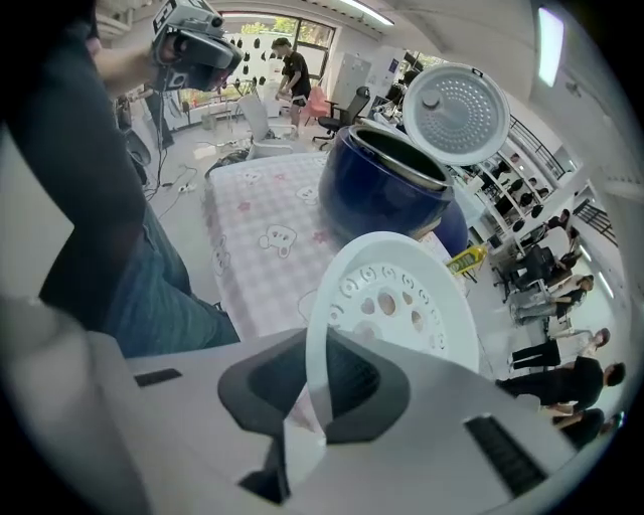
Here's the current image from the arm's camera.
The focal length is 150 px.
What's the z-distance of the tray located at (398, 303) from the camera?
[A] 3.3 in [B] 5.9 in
B
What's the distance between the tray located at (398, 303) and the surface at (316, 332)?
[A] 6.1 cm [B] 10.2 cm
B
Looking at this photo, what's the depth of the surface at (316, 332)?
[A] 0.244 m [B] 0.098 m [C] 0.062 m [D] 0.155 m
B
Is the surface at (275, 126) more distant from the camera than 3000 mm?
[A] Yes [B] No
B
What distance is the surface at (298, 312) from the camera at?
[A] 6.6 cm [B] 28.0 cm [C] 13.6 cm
B
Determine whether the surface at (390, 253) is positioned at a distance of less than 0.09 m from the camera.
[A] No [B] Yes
A
